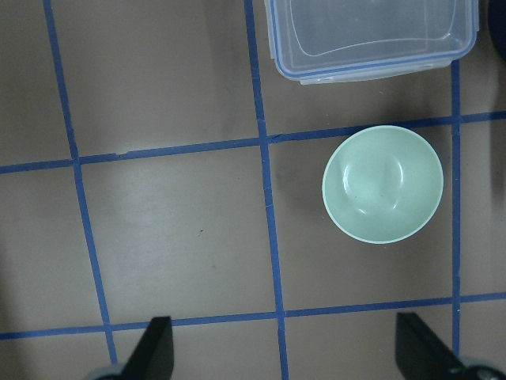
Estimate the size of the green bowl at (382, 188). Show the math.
Physical span ≈ 13.3 cm
Edge pixels: (322, 184), (443, 184)
Apparent span = 443 − 322 = 121 px
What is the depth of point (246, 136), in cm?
46.5
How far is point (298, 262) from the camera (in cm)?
49.3
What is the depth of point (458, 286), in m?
0.49
